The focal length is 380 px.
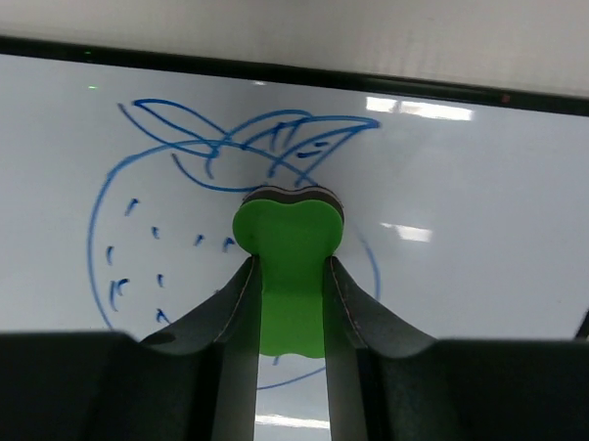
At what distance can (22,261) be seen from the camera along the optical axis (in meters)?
0.178

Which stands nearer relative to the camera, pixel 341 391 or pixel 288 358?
pixel 341 391

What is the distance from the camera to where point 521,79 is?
0.137 meters

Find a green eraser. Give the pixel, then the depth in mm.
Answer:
[290, 266], 148 mm

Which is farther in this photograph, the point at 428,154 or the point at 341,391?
the point at 428,154

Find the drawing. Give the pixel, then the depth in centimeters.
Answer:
(148, 217), 16.6 centimeters

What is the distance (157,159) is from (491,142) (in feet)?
0.433

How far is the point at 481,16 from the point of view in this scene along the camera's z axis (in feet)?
0.424

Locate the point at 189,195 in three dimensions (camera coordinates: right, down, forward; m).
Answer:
(-0.044, -0.011, 0.160)

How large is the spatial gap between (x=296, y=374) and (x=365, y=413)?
0.496 ft

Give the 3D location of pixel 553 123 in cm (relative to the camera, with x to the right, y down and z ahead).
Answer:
(9.7, -3.6, 14.2)

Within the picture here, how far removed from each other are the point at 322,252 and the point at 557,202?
100 millimetres

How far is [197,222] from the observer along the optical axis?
0.166 meters

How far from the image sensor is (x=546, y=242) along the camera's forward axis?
16.2 cm

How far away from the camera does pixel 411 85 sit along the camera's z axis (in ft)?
0.455

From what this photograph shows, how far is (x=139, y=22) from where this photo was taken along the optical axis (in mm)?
135

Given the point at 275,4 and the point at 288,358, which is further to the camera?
the point at 288,358

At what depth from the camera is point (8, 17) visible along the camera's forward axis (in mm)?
136

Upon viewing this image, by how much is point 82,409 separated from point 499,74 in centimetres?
15.5
